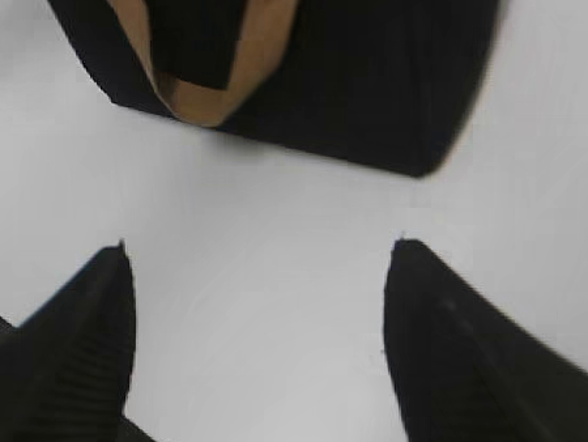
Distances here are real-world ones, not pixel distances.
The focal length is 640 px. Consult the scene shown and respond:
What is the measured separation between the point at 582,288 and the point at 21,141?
14.33 inches

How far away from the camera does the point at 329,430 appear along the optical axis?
0.338 m

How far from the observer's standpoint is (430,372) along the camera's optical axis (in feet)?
0.323

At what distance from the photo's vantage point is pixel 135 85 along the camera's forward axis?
401mm

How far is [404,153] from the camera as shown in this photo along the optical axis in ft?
1.166

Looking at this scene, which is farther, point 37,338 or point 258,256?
point 258,256

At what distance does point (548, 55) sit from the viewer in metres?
0.382

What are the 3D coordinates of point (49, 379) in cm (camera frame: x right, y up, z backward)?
(-2.9, -1.9, -7.8)

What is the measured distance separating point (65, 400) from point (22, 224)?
367mm

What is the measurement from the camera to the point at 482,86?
384 mm

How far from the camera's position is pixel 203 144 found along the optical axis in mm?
411

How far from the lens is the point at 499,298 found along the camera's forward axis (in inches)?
13.47

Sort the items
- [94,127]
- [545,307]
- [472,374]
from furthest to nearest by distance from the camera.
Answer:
[94,127]
[545,307]
[472,374]

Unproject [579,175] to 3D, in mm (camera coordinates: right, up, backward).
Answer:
(154, 25, -355)

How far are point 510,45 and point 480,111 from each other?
0.160ft

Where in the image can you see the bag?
(395, 30)

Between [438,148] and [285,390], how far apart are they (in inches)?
6.12

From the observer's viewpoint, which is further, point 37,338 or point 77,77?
point 77,77
